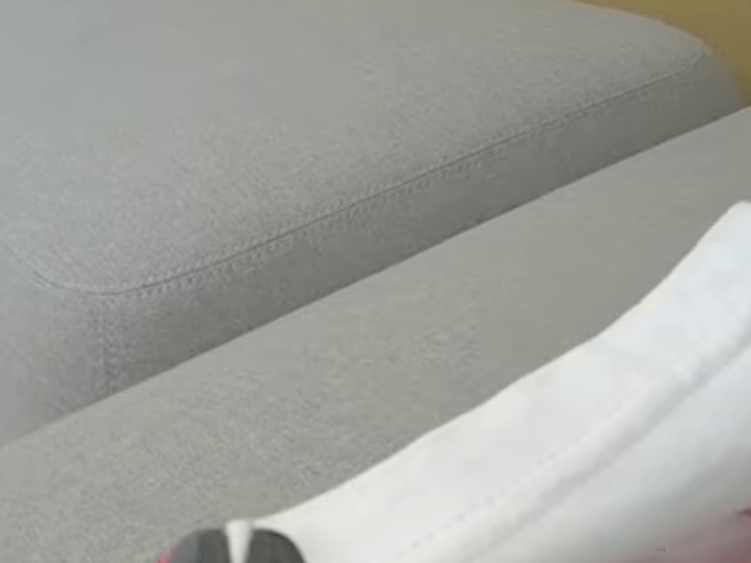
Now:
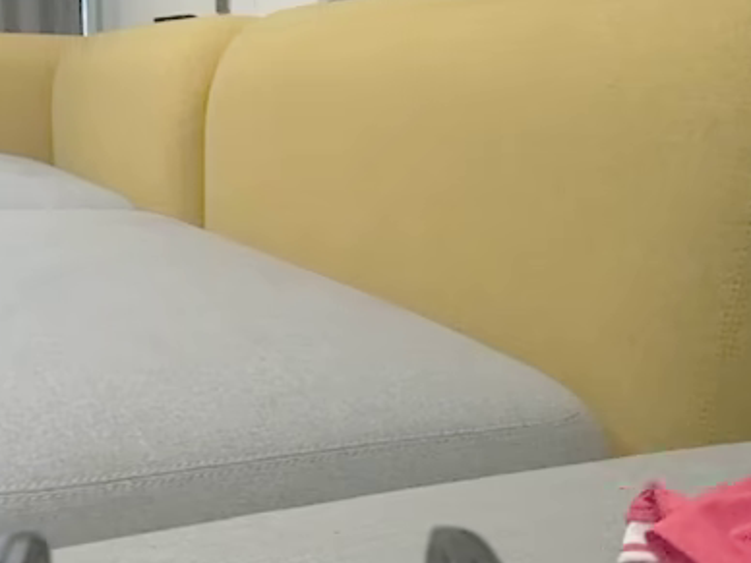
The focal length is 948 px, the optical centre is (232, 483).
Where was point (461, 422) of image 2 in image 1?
[595, 91]
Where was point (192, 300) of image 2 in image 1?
[252, 27]
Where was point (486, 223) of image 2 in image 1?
out of view
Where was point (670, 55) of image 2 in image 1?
out of view
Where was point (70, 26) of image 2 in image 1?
out of view
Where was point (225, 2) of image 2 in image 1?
out of view
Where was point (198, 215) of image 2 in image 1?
out of view
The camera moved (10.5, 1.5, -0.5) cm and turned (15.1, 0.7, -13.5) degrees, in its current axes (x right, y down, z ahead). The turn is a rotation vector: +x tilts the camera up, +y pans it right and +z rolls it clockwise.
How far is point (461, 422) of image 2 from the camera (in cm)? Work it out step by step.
Same point in image 1: (595, 91)
Lens distortion: small
Corrected for the turn = (595, 91) rotated by (-15.1, -0.7, 13.5) degrees = (610, 445)
Parallax in x = 610 − 461 = 149 px
Pixels from centre = 610 − 232 = 378 px
Depth = (focal length × move right − pixels from centre × move ahead) ÷ parallax = (948 × 10.5 − 378 × (-0.5)) ÷ 149 = (9954 − (-189)) ÷ 149 = 10143 ÷ 149 = 68.1 cm
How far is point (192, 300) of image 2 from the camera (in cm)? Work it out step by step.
Same point in image 1: (252, 27)
Lens distortion: small
Corrected for the turn = (252, 27) rotated by (-15.1, -0.7, 13.5) degrees = (309, 318)
Parallax in x = 309 − 192 = 117 px
Pixels from centre = 309 − 232 = 77 px
Depth = (focal length × move right − pixels from centre × move ahead) ÷ parallax = (948 × 10.5 − 77 × (-0.5)) ÷ 117 = (9954 − (-38.5)) ÷ 117 = 9992.5 ÷ 117 = 85.4 cm
